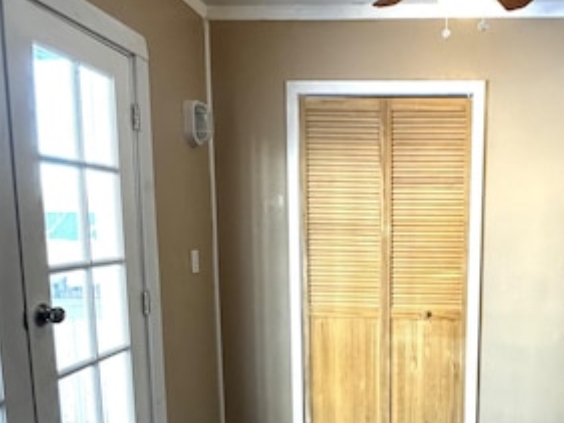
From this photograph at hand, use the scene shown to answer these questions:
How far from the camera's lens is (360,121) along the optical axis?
2.80 metres

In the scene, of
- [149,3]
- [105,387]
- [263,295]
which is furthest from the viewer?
[263,295]

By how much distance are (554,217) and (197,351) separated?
196 cm

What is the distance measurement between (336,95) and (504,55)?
0.89 metres

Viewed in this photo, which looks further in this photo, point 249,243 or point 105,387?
point 249,243

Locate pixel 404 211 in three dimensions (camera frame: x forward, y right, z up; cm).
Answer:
(272, 66, 0)

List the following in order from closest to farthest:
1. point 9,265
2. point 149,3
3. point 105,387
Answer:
point 9,265, point 105,387, point 149,3

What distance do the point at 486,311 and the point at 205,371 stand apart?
59.6 inches

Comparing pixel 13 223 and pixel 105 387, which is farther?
pixel 105 387

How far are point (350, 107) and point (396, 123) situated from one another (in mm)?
254

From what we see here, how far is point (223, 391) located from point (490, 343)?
1.52 metres

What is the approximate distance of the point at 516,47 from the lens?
257 centimetres

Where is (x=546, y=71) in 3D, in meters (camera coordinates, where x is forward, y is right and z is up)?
(2.52, 1.35, 0.72)

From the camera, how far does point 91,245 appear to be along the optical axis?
202cm

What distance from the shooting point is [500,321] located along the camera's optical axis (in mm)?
2543

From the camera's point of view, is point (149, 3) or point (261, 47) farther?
point (261, 47)

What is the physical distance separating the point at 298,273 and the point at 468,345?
1004mm

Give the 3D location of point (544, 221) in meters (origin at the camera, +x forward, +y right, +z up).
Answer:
(2.50, 1.37, -0.04)

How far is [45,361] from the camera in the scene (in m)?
1.75

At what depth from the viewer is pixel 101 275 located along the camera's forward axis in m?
2.07

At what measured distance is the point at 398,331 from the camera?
272cm

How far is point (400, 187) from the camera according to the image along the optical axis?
2.73m

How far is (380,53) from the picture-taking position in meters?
2.77
